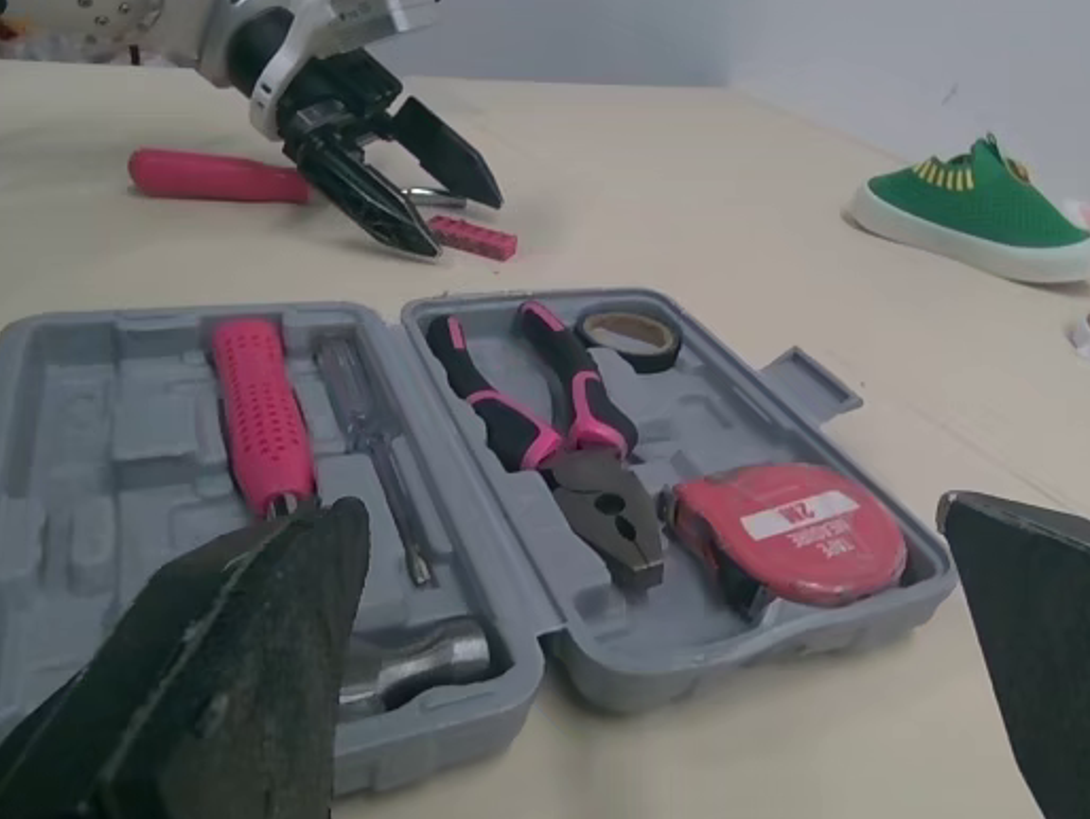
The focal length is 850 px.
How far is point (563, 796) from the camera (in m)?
0.183
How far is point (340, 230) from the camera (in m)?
0.432
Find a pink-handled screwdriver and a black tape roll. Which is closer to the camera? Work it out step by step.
Pink-handled screwdriver: at (266, 427), depth ≈ 24.8 cm
Black tape roll: at (641, 338), depth ≈ 36.2 cm
Depths: 24.8 < 36.2
Closer: pink-handled screwdriver
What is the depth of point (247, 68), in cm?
42.1
